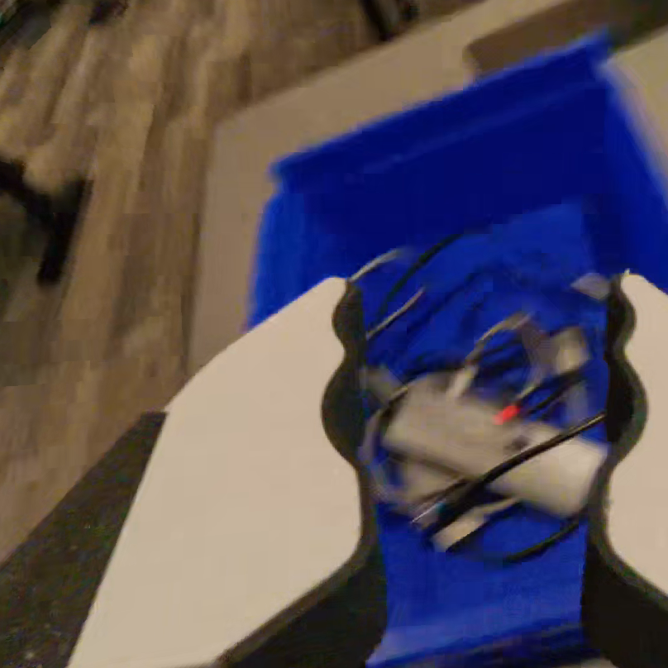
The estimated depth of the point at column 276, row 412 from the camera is ninety-six millimetres.
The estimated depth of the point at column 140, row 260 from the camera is two thousand two hundred eighty-six millimetres.
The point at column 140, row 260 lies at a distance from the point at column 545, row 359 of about two thousand fifty-three millimetres.
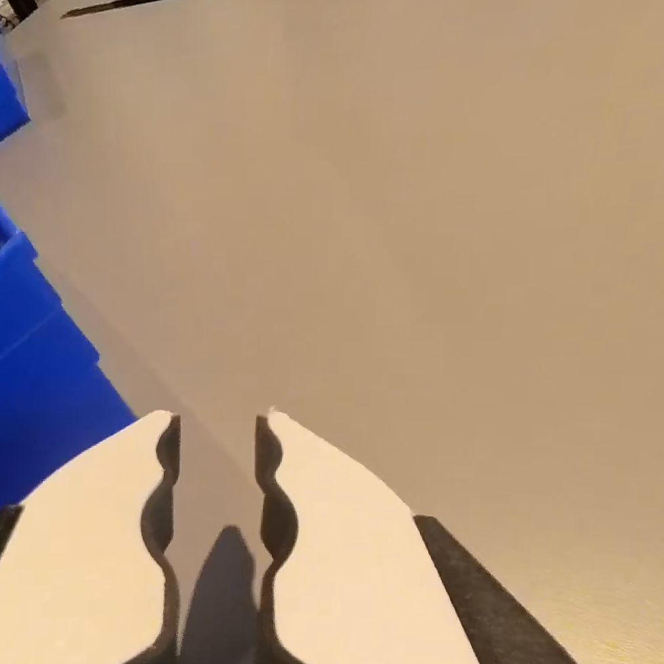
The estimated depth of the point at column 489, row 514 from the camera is one hundred sixty-five millimetres.
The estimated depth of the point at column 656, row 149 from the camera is two hundred fifty-nine millimetres.
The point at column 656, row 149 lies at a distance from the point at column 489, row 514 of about one hundred sixty-seven millimetres.
